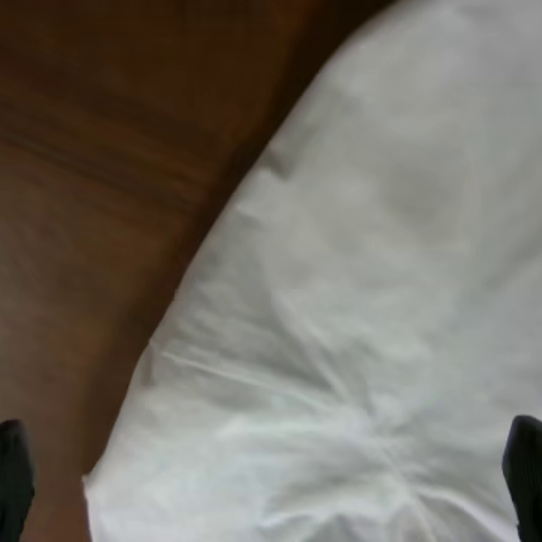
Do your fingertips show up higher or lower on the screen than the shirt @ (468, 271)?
lower
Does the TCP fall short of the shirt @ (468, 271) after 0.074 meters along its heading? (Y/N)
Y
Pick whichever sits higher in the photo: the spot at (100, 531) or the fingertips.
the fingertips
